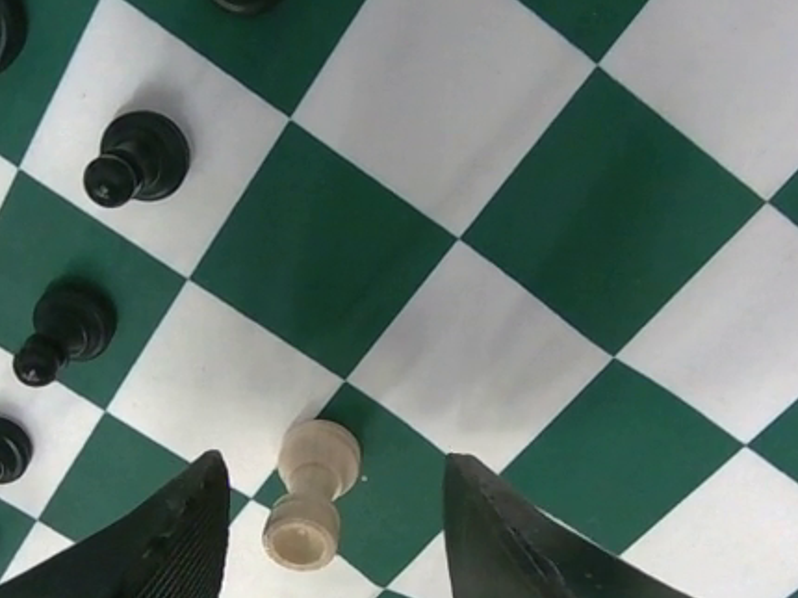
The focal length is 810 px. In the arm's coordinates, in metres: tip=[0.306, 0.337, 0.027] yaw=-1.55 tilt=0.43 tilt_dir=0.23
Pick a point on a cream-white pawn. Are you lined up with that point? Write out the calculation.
Cream-white pawn: at (320, 450)
Going straight down, the gripper lands at: (345, 422)
Offset right in the picture: about -0.004 m
Offset up in the picture: about -0.004 m
Picture right, in the arm's axes = (cos(yaw), sin(yaw)) = (cos(-1.55), sin(-1.55)) = (0.021, -1.000)
Picture up, in the arm's axes = (-sin(yaw), cos(yaw)) = (1.000, 0.021)
Move = offset right * picture right + offset up * picture up = -0.004 * (0.021, -1.000) + (-0.004) * (1.000, 0.021) = (-0.004, 0.004) m
Goal = tip + move = (0.306, 0.337) + (-0.004, 0.004) = (0.302, 0.341) m
Distance to move = sqrt((-0.004)^2 + 0.004^2) = 0.006 m
Lined up (within 0.02 m)? 0.006 < 0.02, so yes
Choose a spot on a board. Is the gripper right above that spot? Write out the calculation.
Board: at (637, 221)
Going straight down, the gripper lands at: (345, 422)
Offset right in the picture: about 0.052 m
Offset up in the picture: about 0.042 m
Picture right, in the arm's axes = (cos(yaw), sin(yaw)) = (cos(-1.55), sin(-1.55)) = (0.021, -1.000)
Picture up, in the arm's axes = (-sin(yaw), cos(yaw)) = (1.000, 0.021)
Move = offset right * picture right + offset up * picture up = 0.052 * (0.021, -1.000) + 0.042 * (1.000, 0.021) = (0.043, -0.051) m
Goal = tip + move = (0.306, 0.337) + (0.043, -0.051) = (0.349, 0.286) m
Distance to move = sqrt(0.043^2 + (-0.051)^2) = 0.067 m
Lined up (within 0.02 m)? 0.067 >= 0.02, so no
